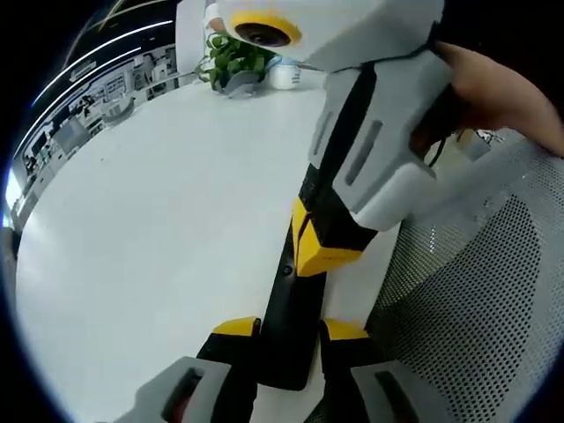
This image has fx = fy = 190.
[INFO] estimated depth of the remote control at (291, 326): 101 millimeters
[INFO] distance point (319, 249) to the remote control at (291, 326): 56 millimeters
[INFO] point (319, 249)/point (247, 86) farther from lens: point (247, 86)
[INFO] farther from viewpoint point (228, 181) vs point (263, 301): point (228, 181)
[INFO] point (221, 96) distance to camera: 444 millimeters
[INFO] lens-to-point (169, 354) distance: 96 millimeters
